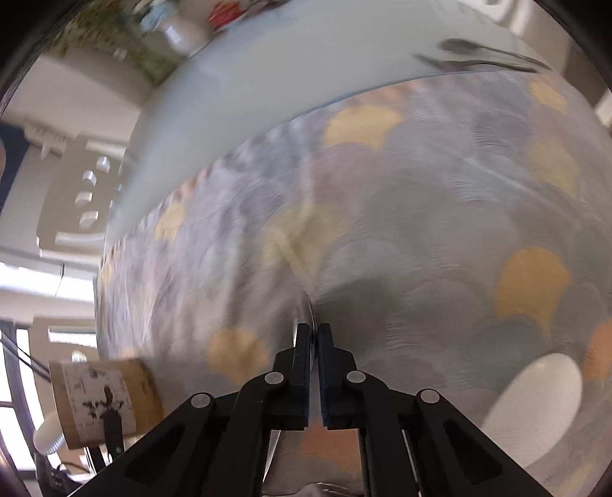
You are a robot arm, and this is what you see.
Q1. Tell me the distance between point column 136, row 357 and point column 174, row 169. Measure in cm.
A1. It's about 22.5 centimeters.

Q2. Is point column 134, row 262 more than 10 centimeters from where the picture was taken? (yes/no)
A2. yes

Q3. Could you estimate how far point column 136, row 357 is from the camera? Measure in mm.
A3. It's 205 millimeters away.

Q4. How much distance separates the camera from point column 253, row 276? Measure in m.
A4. Roughly 0.150 meters.

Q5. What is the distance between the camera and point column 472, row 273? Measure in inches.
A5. Somewhere near 4.0 inches.

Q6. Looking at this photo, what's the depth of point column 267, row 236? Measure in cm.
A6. Depth: 15.0 centimeters.

